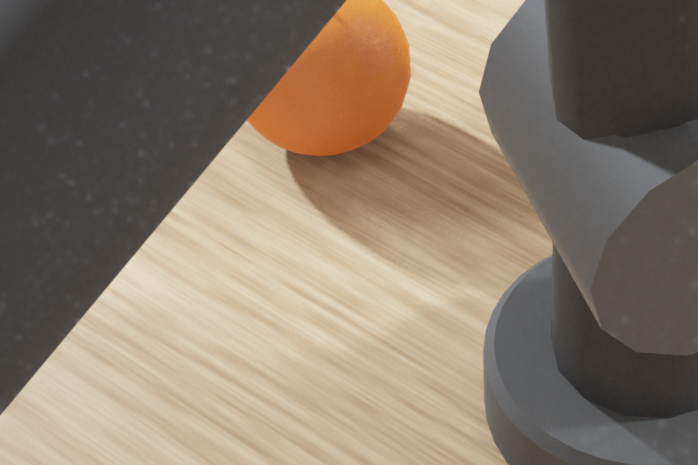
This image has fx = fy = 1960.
60 inches: is point column 531, row 404 farther than that from the camera?
(A) Yes
(B) No
B
How much distance separates the camera from point column 488, row 147?
(A) 58.2 inches
(B) 33.5 inches
B
If you stretched a string from point column 531, row 404 straight to point column 58, row 397, how long would it be?
(A) 2.0 inches
(B) 7.5 inches
(C) 3.8 inches
B
Need depth of point column 379, row 9 from the camera.
(A) 21.9 inches
(B) 47.7 inches
(C) 32.4 inches
(D) 14.9 inches
C
distance camera point column 473, row 391
(A) 29.7 inches
(B) 15.4 inches
A
Estimate the camera's range to point column 555, row 278.
(A) 27.2 inches
(B) 18.6 inches
A
how far away is point column 364, row 94 from the camera in this shot
(A) 281.0 inches
(B) 136.0 inches
(C) 65.8 inches
(D) 31.9 inches
D
So is point column 58, row 397 further from the camera than 43 inches, would you say?
(A) No
(B) Yes
A
